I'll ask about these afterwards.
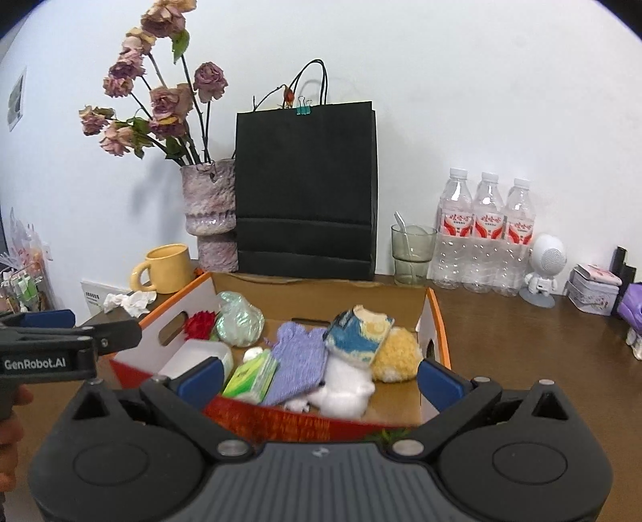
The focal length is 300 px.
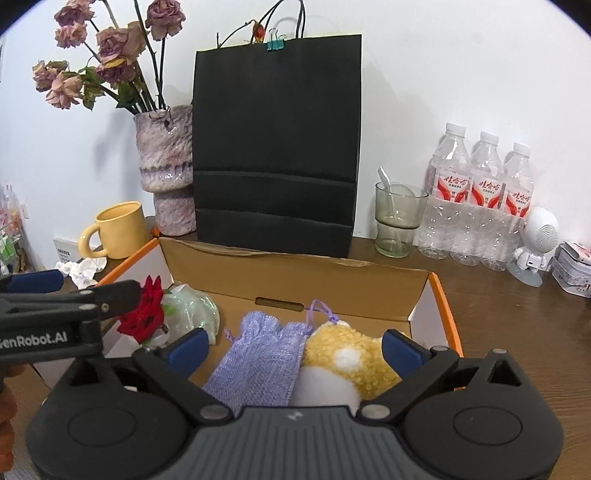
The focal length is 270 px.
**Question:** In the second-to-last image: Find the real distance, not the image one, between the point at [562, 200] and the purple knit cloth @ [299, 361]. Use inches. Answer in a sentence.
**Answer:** A straight line from the point at [562, 200] to the purple knit cloth @ [299, 361] would be 23.1 in long.

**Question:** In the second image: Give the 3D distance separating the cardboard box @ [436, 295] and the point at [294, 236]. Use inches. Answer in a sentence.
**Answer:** The cardboard box @ [436, 295] and the point at [294, 236] are 9.2 in apart.

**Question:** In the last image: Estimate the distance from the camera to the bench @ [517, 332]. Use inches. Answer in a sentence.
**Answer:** In camera coordinates, the bench @ [517, 332] has a depth of 10.6 in.

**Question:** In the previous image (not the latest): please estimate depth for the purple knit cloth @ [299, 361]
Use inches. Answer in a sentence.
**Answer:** The scene depth at the purple knit cloth @ [299, 361] is 10.8 in.

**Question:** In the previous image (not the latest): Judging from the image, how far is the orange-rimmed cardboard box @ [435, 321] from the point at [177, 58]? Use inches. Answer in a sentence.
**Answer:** The Euclidean distance from the orange-rimmed cardboard box @ [435, 321] to the point at [177, 58] measures 19.8 in.

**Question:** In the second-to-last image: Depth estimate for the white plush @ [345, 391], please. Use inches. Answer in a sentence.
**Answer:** The camera is separated from the white plush @ [345, 391] by 9.9 in.

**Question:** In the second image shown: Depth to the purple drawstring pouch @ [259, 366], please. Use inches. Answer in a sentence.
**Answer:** From where the picture was taken, the purple drawstring pouch @ [259, 366] is about 7.6 in away.

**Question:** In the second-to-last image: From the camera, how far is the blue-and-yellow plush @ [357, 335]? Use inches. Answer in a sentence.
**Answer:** Seen from the camera, the blue-and-yellow plush @ [357, 335] lies at a depth of 11.1 in.

